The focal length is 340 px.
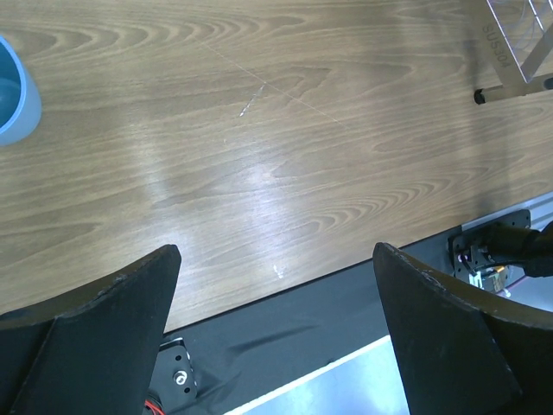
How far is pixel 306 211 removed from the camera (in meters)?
0.411

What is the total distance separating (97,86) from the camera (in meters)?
0.308

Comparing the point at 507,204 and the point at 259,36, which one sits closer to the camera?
the point at 259,36

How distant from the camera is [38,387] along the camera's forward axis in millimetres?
64

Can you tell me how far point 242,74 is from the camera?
0.362 metres

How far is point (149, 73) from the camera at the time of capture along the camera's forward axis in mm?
324

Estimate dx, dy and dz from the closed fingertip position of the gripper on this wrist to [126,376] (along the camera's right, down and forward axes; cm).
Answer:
(-4.3, 3.2, -5.2)

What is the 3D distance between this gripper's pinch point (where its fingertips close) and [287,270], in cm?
26.6

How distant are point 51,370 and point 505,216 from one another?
0.657 meters

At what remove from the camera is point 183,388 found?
1.199 ft

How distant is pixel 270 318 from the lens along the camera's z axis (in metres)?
0.402

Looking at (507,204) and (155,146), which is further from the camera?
(507,204)

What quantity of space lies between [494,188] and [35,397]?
64.1 cm

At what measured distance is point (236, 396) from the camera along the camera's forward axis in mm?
392

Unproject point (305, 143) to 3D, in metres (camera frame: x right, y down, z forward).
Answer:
(0.033, -0.076, 0.402)

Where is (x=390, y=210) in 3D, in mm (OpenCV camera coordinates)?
(157, 5, 466)

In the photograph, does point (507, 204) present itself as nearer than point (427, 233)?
No

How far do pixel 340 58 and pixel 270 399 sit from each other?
1.407 feet

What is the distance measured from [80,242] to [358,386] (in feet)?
1.317

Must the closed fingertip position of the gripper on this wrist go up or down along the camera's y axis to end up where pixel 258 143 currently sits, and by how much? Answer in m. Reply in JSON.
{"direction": "up", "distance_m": 0.089}

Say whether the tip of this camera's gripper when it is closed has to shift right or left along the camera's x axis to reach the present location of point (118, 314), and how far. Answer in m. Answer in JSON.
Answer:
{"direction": "left", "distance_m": 0.042}

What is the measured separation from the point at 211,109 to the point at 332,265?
0.791 feet

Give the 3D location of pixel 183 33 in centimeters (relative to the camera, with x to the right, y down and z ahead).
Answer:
(-9.4, -17.3, 33.4)

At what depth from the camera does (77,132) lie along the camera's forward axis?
30.5cm

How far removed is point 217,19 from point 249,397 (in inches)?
16.78

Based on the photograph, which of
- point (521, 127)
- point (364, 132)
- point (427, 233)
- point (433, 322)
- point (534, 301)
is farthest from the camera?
point (534, 301)

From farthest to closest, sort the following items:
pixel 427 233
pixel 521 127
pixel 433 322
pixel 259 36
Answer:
pixel 521 127 > pixel 427 233 > pixel 259 36 > pixel 433 322
